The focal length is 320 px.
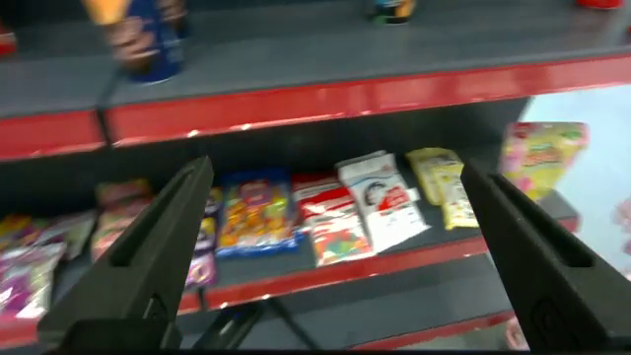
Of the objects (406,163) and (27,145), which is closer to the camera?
(27,145)

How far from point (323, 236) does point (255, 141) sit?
0.284 m

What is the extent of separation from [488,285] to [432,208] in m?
0.452

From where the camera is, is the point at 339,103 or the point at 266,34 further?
the point at 266,34

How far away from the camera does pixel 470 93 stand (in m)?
0.400

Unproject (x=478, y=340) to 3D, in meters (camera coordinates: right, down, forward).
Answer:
(0.509, 0.484, 1.001)

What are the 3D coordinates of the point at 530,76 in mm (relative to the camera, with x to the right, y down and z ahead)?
(274, -139, 405)

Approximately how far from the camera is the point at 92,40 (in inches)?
18.75

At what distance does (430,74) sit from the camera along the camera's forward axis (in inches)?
15.13

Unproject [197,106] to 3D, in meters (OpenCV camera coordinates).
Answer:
(-0.129, -0.087, 0.351)

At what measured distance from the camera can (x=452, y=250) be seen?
71.1 cm

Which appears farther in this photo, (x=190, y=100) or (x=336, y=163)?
(x=336, y=163)

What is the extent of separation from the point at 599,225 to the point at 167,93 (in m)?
1.771

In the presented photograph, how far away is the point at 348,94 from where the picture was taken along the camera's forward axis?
374mm

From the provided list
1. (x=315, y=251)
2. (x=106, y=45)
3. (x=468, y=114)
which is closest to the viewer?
(x=106, y=45)

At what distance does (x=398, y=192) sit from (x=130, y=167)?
634 millimetres

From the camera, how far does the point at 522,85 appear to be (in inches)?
16.05

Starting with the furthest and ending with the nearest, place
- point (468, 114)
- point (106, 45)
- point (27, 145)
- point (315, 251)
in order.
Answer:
point (468, 114)
point (315, 251)
point (106, 45)
point (27, 145)

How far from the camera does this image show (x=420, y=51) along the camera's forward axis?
42.2 cm

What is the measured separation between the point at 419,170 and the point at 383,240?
244 mm

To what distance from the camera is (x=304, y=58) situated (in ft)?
1.351

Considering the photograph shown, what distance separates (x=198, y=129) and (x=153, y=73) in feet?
0.279

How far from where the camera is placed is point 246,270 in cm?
65.1
